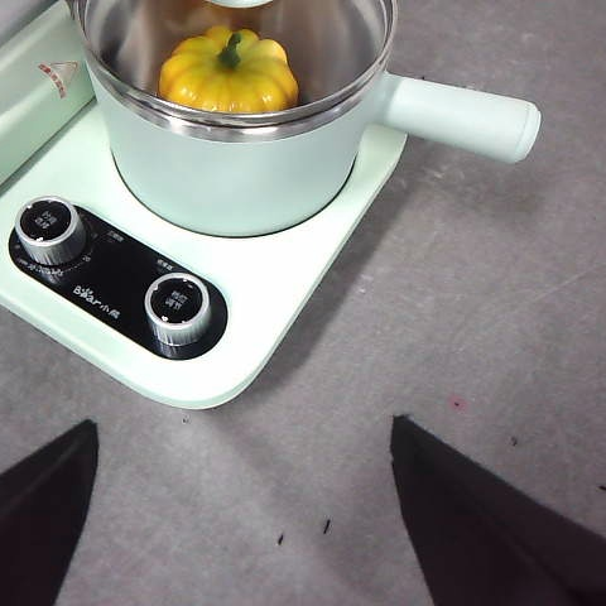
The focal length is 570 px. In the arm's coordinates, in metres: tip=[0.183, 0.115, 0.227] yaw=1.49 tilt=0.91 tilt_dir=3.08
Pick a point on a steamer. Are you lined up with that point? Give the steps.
Steamer: at (245, 171)
Where the gripper would land if it went straight down: (251, 558)
Error right in the picture: about -0.002 m
Error up in the picture: about 0.157 m
Picture right, in the arm's axes = (cos(yaw), sin(yaw)) = (cos(1.49), sin(1.49)) = (0.081, 0.997)
Picture up, in the arm's axes = (-sin(yaw), cos(yaw)) = (-0.997, 0.081)
Move = error right * picture right + error up * picture up = -0.002 * (0.081, 0.997) + 0.157 * (-0.997, 0.081) = (-0.157, 0.011) m
New position = tip + move = (0.183, 0.115) + (-0.157, 0.011) = (0.026, 0.126) m
Length of the move = sqrt((-0.157)^2 + 0.011^2) = 0.157 m
Lined up (within 0.02 m)? 0.157 >= 0.02, so no
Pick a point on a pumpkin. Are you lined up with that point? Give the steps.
Pumpkin: at (229, 75)
Where the gripper would land if it went straight down: (251, 558)
Error right in the picture: about -0.012 m
Error up in the picture: about 0.231 m
Picture right, in the arm's axes = (cos(yaw), sin(yaw)) = (cos(1.49), sin(1.49)) = (0.081, 0.997)
Picture up, in the arm's axes = (-sin(yaw), cos(yaw)) = (-0.997, 0.081)
Move = error right * picture right + error up * picture up = -0.012 * (0.081, 0.997) + 0.231 * (-0.997, 0.081) = (-0.231, 0.007) m
New position = tip + move = (0.183, 0.115) + (-0.231, 0.007) = (-0.048, 0.122) m
Length of the move = sqrt((-0.231)^2 + 0.007^2) = 0.231 m
Lined up (within 0.02 m)? 0.231 >= 0.02, so no
